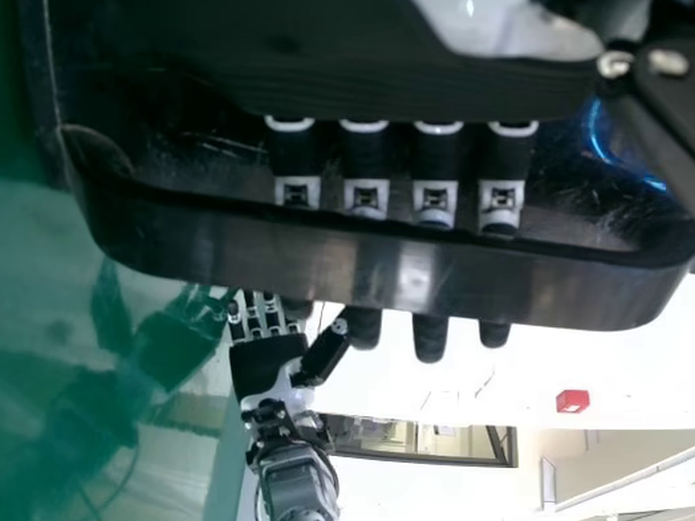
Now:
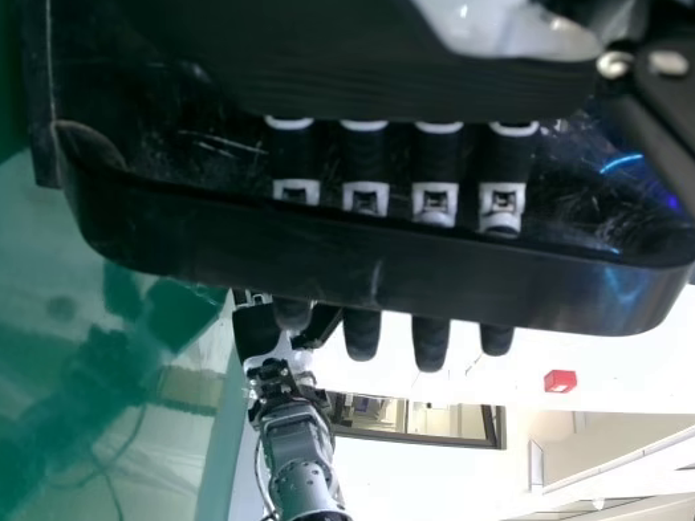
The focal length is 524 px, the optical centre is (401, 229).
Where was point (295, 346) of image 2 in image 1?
[294, 384]
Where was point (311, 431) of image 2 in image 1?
[312, 476]
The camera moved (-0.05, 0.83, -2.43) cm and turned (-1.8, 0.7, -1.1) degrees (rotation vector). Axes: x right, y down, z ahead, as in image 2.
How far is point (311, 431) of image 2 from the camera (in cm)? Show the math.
In image 1: (312, 476)
Lens distortion: too large to triangulate
Depth ≈ 37.7 cm
